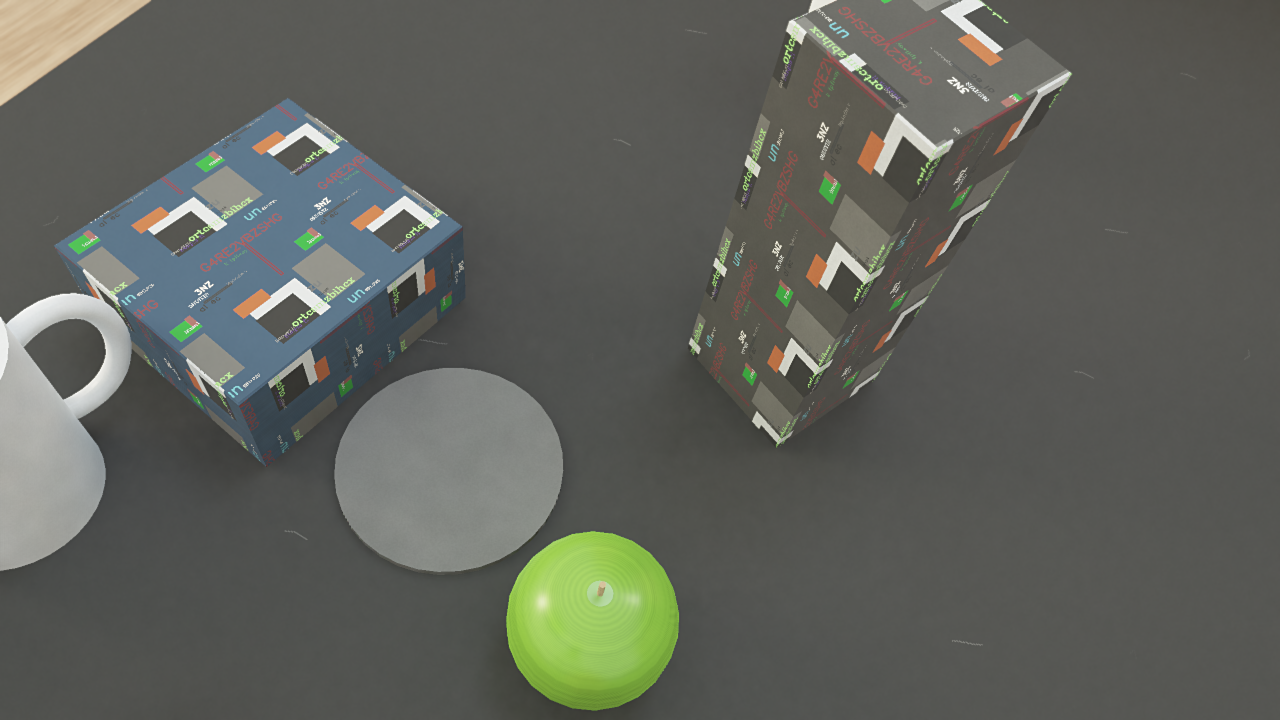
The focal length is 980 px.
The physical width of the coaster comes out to 0.104 m.
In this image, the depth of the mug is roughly 0.381 m.
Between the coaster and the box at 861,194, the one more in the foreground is the box.
